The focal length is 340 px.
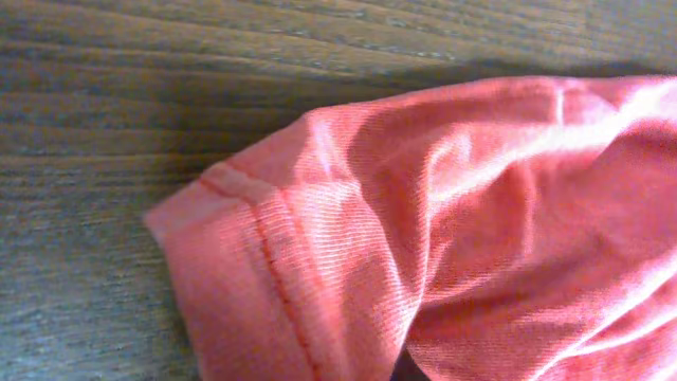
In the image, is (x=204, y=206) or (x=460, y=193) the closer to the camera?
(x=204, y=206)

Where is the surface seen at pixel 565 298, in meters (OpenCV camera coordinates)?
(0.077, 0.037, 0.116)

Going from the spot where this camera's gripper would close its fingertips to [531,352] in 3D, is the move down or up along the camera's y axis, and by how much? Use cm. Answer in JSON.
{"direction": "down", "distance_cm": 1.7}

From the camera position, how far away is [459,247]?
10.7cm

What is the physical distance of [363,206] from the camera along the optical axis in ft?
0.289

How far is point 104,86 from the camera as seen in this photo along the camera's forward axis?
7.4cm

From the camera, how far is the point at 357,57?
0.096m

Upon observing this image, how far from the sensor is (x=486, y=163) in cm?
10.4

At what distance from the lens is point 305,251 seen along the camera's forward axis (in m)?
0.075

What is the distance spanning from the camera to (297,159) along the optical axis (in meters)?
0.080

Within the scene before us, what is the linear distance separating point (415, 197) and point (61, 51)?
3.38 inches

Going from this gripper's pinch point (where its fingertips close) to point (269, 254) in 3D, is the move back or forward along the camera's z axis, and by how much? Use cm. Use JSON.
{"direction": "back", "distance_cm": 2.3}

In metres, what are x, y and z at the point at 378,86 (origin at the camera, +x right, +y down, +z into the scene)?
(0.011, -0.030, 0.099)

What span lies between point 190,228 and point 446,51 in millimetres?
90

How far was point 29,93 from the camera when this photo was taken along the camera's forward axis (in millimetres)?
69

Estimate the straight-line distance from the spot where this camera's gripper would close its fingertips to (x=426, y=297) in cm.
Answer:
2.8

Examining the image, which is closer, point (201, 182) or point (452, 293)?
point (201, 182)

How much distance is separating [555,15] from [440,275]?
0.338ft

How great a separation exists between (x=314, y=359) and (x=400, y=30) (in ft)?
0.295

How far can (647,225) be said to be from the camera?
135 mm

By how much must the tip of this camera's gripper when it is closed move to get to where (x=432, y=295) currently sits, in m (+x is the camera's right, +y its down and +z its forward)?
(0.029, -0.002, 0.007)

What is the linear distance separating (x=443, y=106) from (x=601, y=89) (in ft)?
0.250

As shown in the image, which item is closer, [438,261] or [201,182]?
[201,182]

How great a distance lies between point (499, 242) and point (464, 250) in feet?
0.045

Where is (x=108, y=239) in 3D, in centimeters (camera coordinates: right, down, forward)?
(-5.3, 1.1, 7.8)
